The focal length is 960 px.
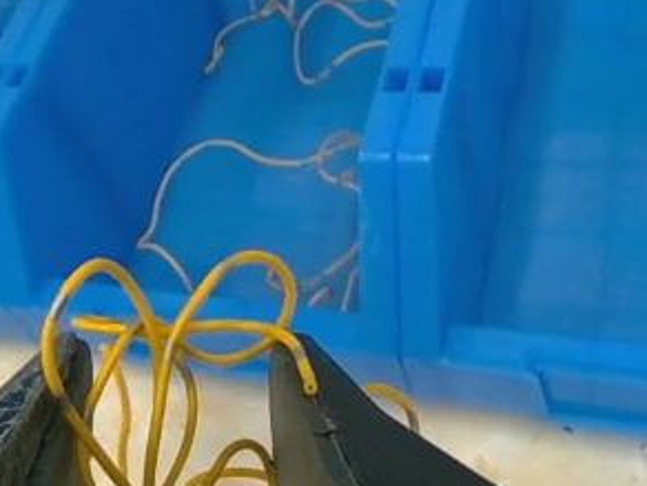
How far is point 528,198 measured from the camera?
1.304 feet

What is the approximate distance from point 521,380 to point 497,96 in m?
0.12

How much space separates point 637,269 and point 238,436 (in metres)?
0.16

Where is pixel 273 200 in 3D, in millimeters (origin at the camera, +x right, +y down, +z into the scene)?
(-23, -19, 423)

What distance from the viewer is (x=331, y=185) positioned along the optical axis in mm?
419

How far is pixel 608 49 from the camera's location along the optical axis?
0.43 metres

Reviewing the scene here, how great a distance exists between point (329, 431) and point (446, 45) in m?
0.22

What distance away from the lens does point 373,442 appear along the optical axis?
0.325ft

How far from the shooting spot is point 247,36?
0.48m

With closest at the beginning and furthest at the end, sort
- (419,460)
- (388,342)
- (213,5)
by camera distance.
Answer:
(419,460), (388,342), (213,5)

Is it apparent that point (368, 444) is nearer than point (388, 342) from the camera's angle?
Yes

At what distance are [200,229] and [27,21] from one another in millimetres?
118

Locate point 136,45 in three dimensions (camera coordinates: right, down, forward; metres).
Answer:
(-0.082, -0.086, 0.410)

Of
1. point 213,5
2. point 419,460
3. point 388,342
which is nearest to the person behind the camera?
point 419,460

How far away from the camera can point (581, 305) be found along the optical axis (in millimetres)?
367

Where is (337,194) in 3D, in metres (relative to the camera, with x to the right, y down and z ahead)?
(0.005, -0.021, 0.417)

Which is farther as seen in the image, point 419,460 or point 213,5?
point 213,5

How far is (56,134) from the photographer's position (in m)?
0.36

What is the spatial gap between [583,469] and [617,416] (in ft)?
0.10

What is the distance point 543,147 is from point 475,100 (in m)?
0.08

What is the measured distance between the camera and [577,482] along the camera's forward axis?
331mm

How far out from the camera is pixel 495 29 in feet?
1.20
